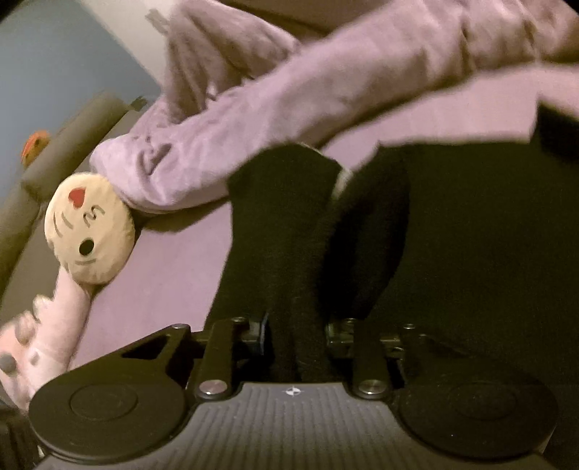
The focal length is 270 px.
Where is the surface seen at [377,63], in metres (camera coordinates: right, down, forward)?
(0.110, -0.234, 0.283)

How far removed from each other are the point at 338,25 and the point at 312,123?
28.8cm

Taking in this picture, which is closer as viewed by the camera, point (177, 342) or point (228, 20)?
point (177, 342)

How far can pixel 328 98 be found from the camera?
12.70 inches

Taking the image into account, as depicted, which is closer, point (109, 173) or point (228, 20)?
point (228, 20)

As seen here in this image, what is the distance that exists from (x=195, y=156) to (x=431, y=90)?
1.229ft

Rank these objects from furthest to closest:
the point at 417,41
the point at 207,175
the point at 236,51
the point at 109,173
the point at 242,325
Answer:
the point at 109,173, the point at 236,51, the point at 207,175, the point at 417,41, the point at 242,325

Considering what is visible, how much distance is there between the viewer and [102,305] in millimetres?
535

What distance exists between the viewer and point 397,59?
0.273 m

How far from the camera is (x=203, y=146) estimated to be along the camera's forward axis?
16.00 inches

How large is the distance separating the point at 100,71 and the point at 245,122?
212.7 cm

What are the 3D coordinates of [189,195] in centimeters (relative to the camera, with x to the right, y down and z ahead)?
(-17.0, -8.2, 42.4)

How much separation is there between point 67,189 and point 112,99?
1.152m

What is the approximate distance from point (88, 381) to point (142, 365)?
17mm

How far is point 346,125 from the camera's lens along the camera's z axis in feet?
1.149

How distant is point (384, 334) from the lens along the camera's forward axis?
0.277 ft

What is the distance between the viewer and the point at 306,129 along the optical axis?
1.136ft

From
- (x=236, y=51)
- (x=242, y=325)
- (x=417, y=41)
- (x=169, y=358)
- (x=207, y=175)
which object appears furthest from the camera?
(x=236, y=51)

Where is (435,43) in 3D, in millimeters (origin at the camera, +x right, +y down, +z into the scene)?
(192, -269, 250)

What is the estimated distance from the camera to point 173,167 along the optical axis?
1.435ft

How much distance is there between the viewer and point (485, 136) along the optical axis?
0.714 ft

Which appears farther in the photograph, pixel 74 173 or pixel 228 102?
pixel 74 173

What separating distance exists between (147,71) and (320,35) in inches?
81.29
